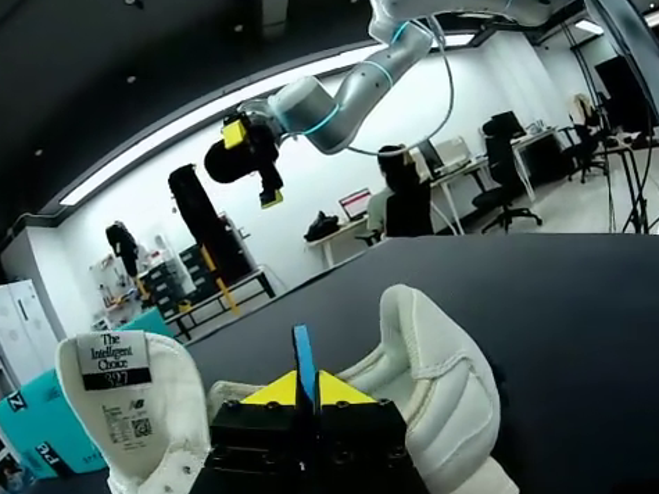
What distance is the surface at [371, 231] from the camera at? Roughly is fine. 2.4 metres
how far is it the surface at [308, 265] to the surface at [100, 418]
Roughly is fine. 3.1 metres
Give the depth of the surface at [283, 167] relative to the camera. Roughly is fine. 3.1 metres
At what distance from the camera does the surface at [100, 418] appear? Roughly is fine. 0.1 metres
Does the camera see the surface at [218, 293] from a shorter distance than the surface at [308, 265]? Yes
